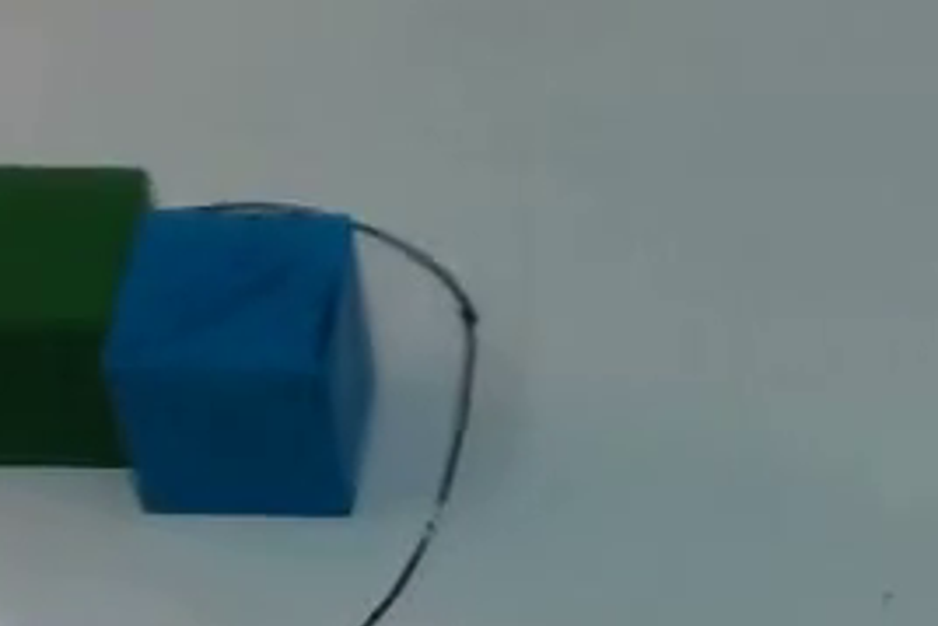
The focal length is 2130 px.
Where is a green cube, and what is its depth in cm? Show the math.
Pixel: (15, 260)
Opposite edges: (13, 465), (21, 167)
Apparent span = sqrt((21 - 13)^2 + (465 - 167)^2) = 298 px
Real span ≈ 6.7 cm
Distance = focal length * real span / apparent span = 2130 * 6.7 / 298 = 47.9 cm
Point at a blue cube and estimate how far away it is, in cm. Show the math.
Pixel: (243, 330)
Opposite edges: (239, 208), (239, 512)
Apparent span = 512 - 208 = 304 px
Real span ≈ 6.7 cm
Distance = focal length * real span / apparent span = 2130 * 6.7 / 304 = 46.9 cm
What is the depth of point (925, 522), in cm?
48.5
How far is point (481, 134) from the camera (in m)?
0.57
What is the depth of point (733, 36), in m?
0.60
